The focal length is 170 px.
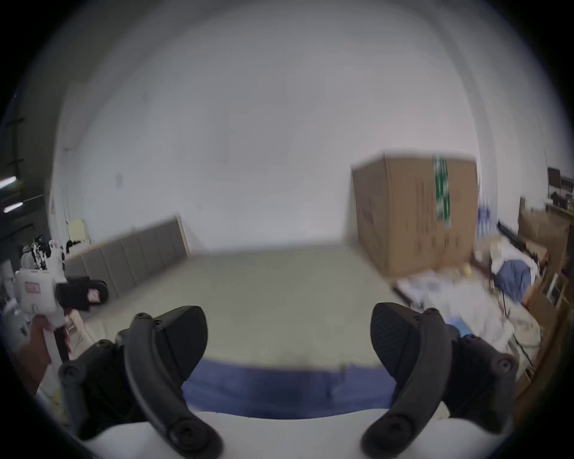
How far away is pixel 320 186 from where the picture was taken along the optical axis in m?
1.171

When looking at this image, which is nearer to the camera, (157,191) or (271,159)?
(271,159)

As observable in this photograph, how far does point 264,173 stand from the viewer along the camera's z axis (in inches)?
48.18

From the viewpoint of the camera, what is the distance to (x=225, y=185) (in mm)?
1299

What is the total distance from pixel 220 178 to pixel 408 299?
4.775 feet

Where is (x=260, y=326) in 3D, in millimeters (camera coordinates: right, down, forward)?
(-91, 342, 535)

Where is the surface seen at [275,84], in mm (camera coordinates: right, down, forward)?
(-89, -1155, 1026)

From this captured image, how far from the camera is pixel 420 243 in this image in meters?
0.554

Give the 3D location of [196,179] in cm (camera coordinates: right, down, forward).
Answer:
(-80.1, -45.1, 133.6)

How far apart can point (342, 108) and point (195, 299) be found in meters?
1.549

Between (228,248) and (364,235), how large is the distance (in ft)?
3.572

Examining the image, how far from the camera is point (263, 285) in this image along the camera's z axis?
84.6cm

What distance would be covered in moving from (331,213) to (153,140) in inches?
79.14

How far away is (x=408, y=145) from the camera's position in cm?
96.1

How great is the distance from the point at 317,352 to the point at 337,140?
1225mm

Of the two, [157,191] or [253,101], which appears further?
[157,191]

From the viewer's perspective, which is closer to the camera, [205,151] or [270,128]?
[270,128]

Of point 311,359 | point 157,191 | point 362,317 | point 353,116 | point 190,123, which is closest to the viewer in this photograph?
point 311,359

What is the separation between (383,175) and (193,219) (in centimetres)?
151.4

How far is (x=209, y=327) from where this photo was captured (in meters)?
0.543

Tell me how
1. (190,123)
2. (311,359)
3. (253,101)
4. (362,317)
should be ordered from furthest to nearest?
1. (190,123)
2. (253,101)
3. (362,317)
4. (311,359)

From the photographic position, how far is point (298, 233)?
127.4 cm

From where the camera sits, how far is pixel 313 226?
124.2 centimetres
